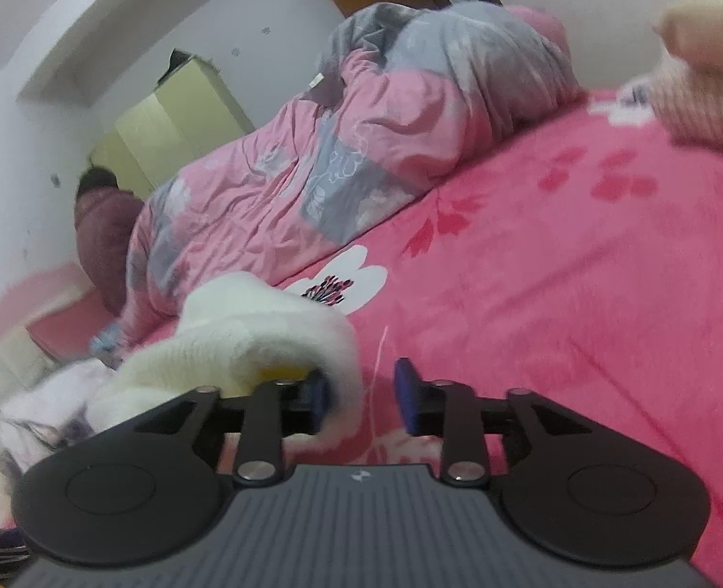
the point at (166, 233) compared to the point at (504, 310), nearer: the point at (504, 310)
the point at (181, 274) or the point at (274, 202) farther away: the point at (181, 274)
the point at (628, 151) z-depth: 10.7 inches
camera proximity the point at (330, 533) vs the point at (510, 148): the point at (330, 533)
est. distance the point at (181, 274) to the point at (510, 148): 32.8 inches
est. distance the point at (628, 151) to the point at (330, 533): 16.0 inches
